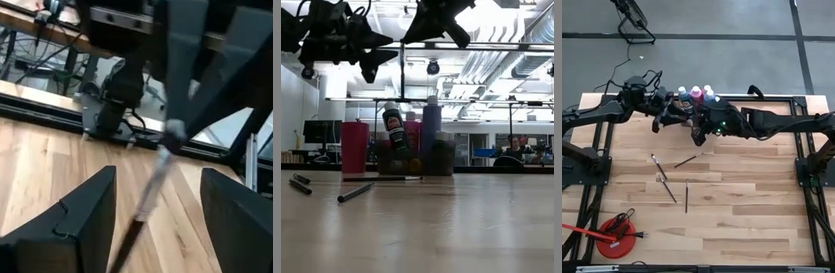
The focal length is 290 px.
Operator: Estimate the distance that separates point (269,66) and point (250,164). Use inches. Roughly is fine.
Robot: 25
Operator: what depth is point (10,75) at
Use inches. Roughly is fine.
Robot: 92
Operator: please estimate depth for point (47,19)
Use inches. Roughly is fine.
Robot: 59
Operator: Camera distance of point (173,215), in inches? Roughly is fine.
Robot: 21
Operator: depth from camera for point (269,66)
Use inches. Roughly is fine.
Robot: 6
Operator: Tell which is farther away: point (250,164) or point (244,44).
Robot: point (250,164)
